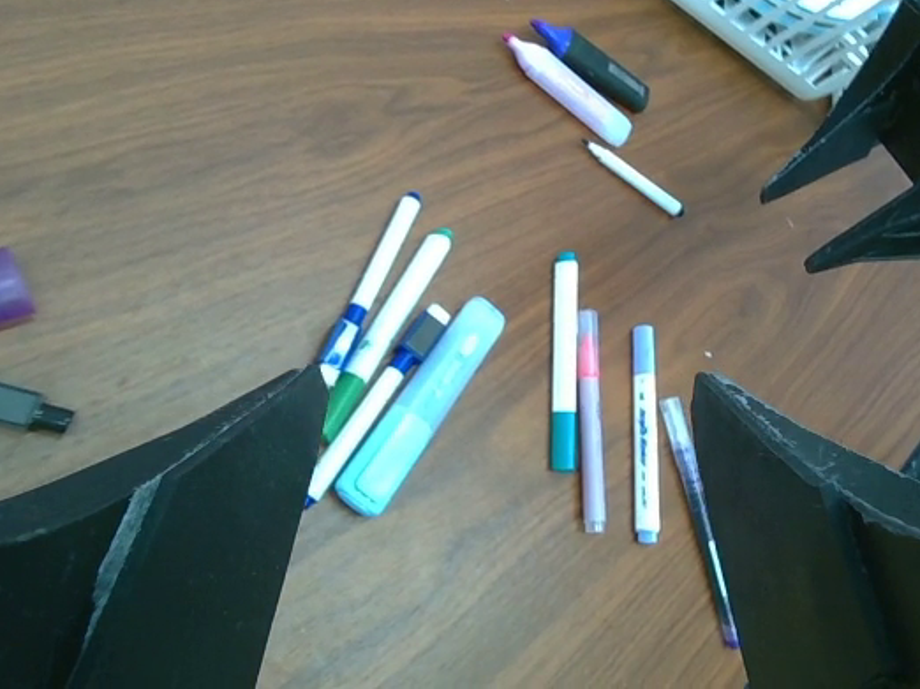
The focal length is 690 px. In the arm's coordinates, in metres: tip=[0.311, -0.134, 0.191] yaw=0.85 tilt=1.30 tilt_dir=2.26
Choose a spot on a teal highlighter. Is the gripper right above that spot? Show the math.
Teal highlighter: pixel (378, 469)
Spot straight below the gripper: (301, 478)
Error right in the picture ≈ 0.027 m
Error up in the picture ≈ 0.004 m
Picture right, in the arm's axes = (cos(yaw), sin(yaw)) = (cos(0.85), sin(0.85)) = (0.660, 0.751)
Picture up, in the arm's axes = (-sin(yaw), cos(yaw)) = (-0.751, 0.660)
Move = error right · picture right + error up · picture up = 0.027 · (0.660, 0.751) + 0.004 · (-0.751, 0.660) = (0.015, 0.023) m
New position = tip + move = (0.311, -0.134) + (0.015, 0.023) = (0.326, -0.111) m
Length of the move = √(0.015² + 0.023²) = 0.027 m
Lined up (within 0.02 m)? 0.027 ≥ 0.02, so no
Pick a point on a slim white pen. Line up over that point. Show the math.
Slim white pen: pixel (605, 155)
Spot straight below the gripper: (301, 478)
Error right in the picture ≈ 0.161 m
Error up in the picture ≈ 0.212 m
Picture right, in the arm's axes = (cos(yaw), sin(yaw)) = (cos(0.85), sin(0.85)) = (0.660, 0.751)
Picture up, in the arm's axes = (-sin(yaw), cos(yaw)) = (-0.751, 0.660)
Move = error right · picture right + error up · picture up = 0.161 · (0.660, 0.751) + 0.212 · (-0.751, 0.660) = (-0.053, 0.261) m
New position = tip + move = (0.311, -0.134) + (-0.053, 0.261) = (0.258, 0.127) m
Length of the move = √((-0.053)² + 0.261²) = 0.266 m
Lined up to begin with (within 0.02 m)? 0.266 ≥ 0.02, so no
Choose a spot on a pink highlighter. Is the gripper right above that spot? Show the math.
Pink highlighter: pixel (538, 62)
Spot straight below the gripper: (301, 478)
Error right in the picture ≈ 0.105 m
Error up in the picture ≈ 0.257 m
Picture right, in the arm's axes = (cos(yaw), sin(yaw)) = (cos(0.85), sin(0.85)) = (0.660, 0.751)
Picture up, in the arm's axes = (-sin(yaw), cos(yaw)) = (-0.751, 0.660)
Move = error right · picture right + error up · picture up = 0.105 · (0.660, 0.751) + 0.257 · (-0.751, 0.660) = (-0.124, 0.248) m
New position = tip + move = (0.311, -0.134) + (-0.124, 0.248) = (0.187, 0.114) m
Length of the move = √((-0.124)² + 0.248²) = 0.277 m
Lined up (within 0.02 m)? 0.277 ≥ 0.02, so no
